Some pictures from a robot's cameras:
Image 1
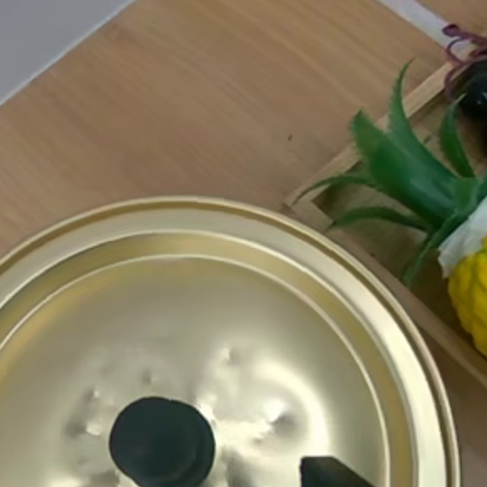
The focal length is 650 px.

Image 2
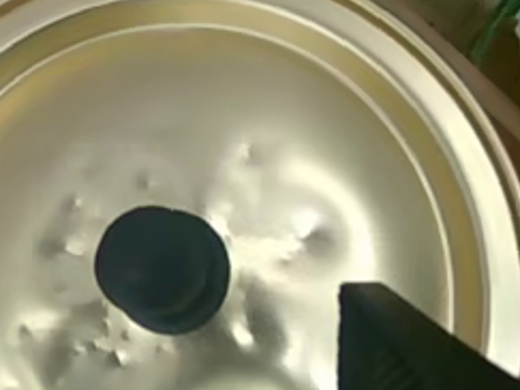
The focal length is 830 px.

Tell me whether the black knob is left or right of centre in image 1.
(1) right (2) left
2
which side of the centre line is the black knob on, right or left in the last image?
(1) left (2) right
1
